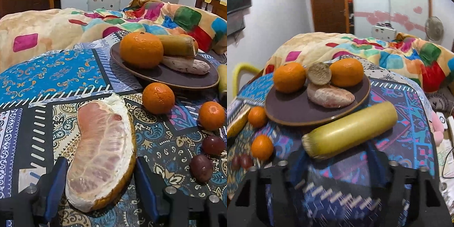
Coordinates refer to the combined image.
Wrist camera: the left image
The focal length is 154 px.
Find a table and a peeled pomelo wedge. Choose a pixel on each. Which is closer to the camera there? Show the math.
Table: pixel (26, 78), depth: about 22.3 cm
Peeled pomelo wedge: pixel (103, 145), depth: about 11.4 cm
Comparison: 11.4 < 22.3
Closer: peeled pomelo wedge
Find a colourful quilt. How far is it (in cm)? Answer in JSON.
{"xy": [51, 28], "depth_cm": 45.9}
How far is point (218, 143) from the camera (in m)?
0.12
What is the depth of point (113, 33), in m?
0.41
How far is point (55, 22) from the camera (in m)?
0.50
